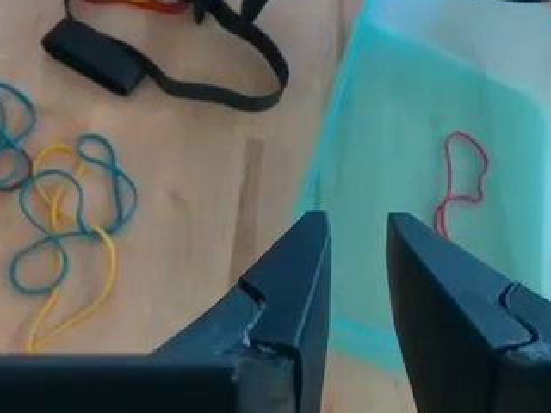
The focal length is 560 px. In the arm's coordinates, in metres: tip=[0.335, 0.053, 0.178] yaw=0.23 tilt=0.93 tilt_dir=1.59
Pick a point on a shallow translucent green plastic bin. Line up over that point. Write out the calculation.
Shallow translucent green plastic bin: at (476, 64)
Where the gripper would land: (232, 384)
Error right in the picture ≈ 0.168 m
Error up in the picture ≈ 0.234 m
Picture right, in the arm's axes = (cos(yaw), sin(yaw)) = (cos(0.23), sin(0.23)) = (0.974, 0.228)
Picture up, in the arm's axes = (-sin(yaw), cos(yaw)) = (-0.228, 0.974)
Move = error right * picture right + error up * picture up = 0.168 * (0.974, 0.228) + 0.234 * (-0.228, 0.974) = (0.110, 0.266) m
Goal = tip + move = (0.335, 0.053) + (0.110, 0.266) = (0.445, 0.319) m
Length of the move = sqrt(0.110^2 + 0.266^2) = 0.288 m
Lined up before the move (within 0.02 m)? 0.288 >= 0.02, so no
